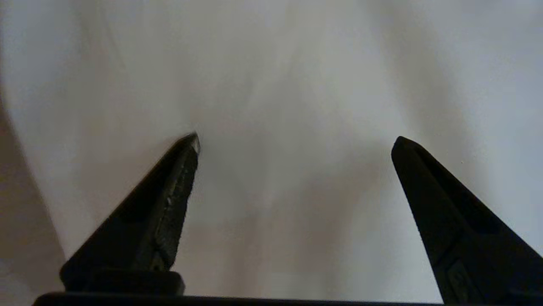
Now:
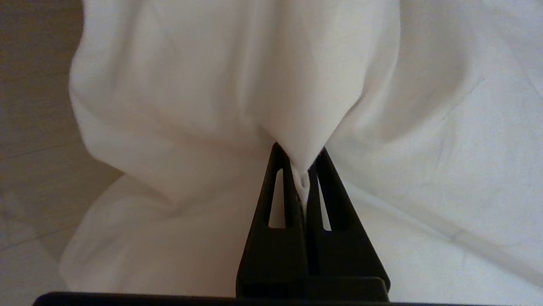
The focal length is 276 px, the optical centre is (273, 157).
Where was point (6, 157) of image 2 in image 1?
out of view
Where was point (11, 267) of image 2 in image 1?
out of view
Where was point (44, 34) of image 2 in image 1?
out of view
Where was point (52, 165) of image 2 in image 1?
out of view
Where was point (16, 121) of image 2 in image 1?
out of view
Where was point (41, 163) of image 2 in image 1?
out of view
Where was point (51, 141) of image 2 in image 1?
out of view
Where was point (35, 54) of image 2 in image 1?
out of view
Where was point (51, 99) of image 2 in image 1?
out of view
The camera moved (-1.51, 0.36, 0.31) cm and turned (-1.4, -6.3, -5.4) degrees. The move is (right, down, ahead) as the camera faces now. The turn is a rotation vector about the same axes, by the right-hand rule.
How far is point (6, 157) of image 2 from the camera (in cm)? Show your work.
In image 1: out of view, so can't triangulate
Estimated depth ≈ 57.6 cm
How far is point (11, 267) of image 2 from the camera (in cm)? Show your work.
In image 1: out of view, so can't triangulate
Estimated depth ≈ 53.6 cm
